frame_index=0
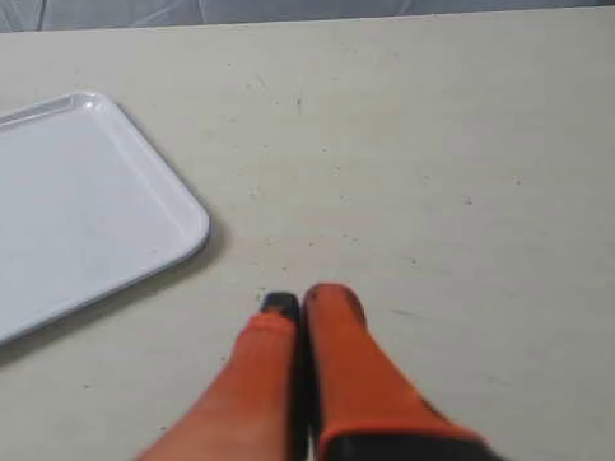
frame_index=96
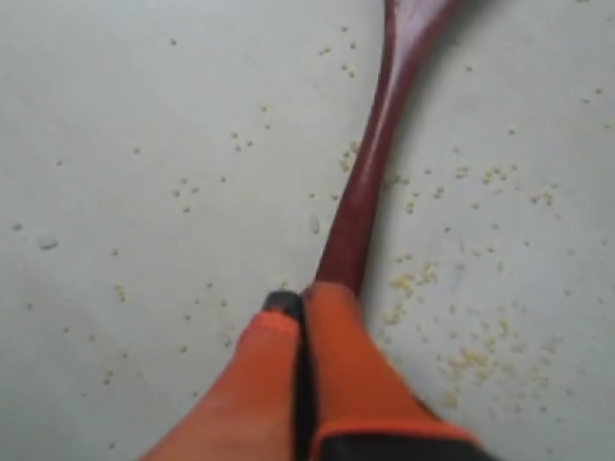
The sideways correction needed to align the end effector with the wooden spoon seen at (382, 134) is 0.8 inches right.
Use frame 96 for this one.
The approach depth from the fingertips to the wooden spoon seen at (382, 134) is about 2.1 inches.
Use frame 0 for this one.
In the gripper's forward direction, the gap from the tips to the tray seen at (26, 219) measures 11.4 inches.
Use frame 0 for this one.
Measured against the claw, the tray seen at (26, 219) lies left.
